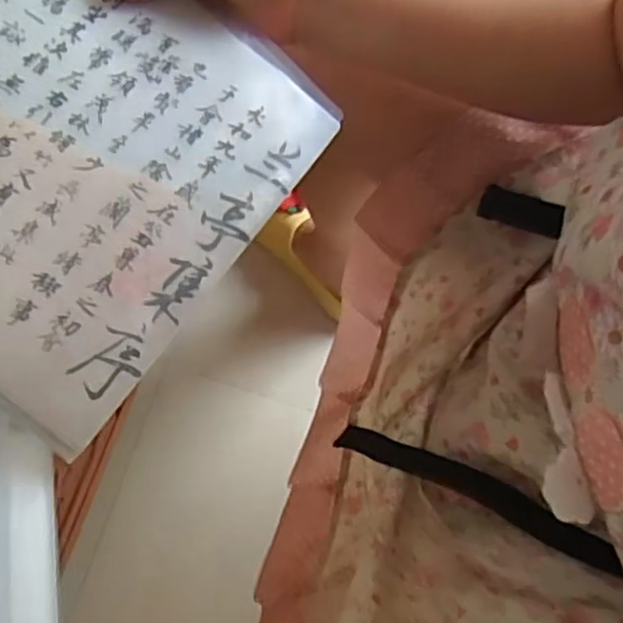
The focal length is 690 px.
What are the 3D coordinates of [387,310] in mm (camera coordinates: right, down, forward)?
(65, -3, 625)

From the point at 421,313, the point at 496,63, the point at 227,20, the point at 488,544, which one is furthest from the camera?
the point at 421,313

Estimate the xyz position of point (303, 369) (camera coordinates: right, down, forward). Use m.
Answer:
(-0.013, 0.070, 0.880)

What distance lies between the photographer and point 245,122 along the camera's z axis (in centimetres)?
34.8

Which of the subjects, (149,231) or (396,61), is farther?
(396,61)

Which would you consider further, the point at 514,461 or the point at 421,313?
the point at 421,313

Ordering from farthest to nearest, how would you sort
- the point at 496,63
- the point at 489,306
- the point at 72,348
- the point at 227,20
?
the point at 489,306 > the point at 496,63 > the point at 227,20 > the point at 72,348

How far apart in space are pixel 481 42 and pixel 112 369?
0.27m

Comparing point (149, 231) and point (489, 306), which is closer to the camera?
point (149, 231)

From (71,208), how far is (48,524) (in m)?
0.14

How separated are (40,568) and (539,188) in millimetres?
400

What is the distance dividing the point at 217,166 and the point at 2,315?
0.411ft

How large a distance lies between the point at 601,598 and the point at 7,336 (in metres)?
0.33

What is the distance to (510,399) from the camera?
0.44 metres

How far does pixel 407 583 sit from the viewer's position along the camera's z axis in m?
0.45

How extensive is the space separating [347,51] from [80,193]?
0.586ft

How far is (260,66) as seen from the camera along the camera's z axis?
36.4 centimetres

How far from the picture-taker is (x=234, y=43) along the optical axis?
36.1 centimetres

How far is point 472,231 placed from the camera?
21.18 inches

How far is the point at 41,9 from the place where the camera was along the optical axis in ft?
1.04

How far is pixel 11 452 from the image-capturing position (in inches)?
11.69

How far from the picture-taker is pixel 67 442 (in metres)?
0.29

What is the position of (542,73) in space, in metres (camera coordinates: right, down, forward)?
(0.130, -0.137, 0.399)
